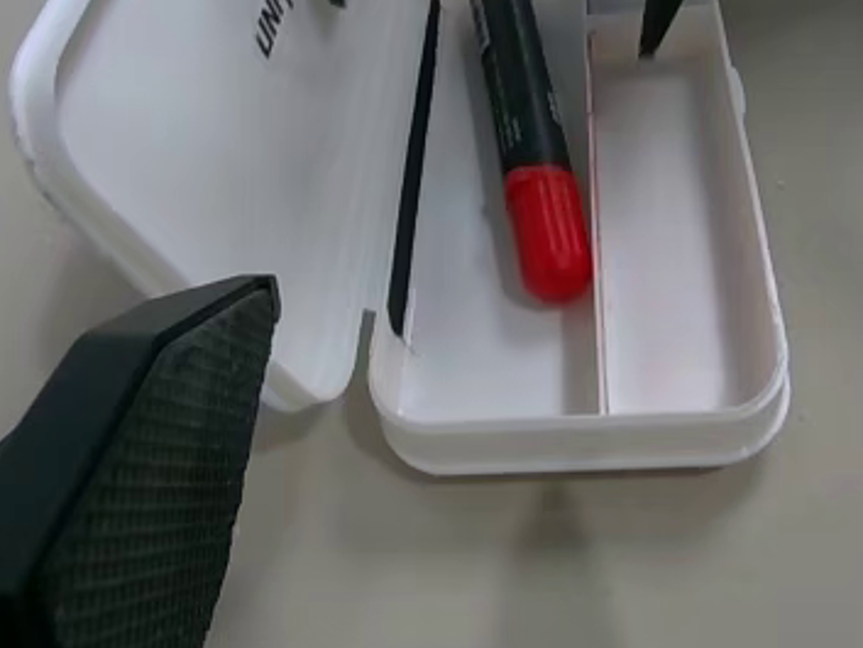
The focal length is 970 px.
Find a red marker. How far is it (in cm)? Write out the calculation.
Position in the image: (534, 157)
Edges: (498, 141), (561, 129)
Span in the image = sqrt((561 - 498)**2 + (141 - 129)**2) = 64 px
Actual span ~ 1.6 cm
Depth = focal length * actual span / span in the image = 970 * 1.6 / 64 = 24.2 cm
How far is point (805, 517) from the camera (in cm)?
18.6
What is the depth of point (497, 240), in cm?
23.8
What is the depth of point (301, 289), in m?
0.190
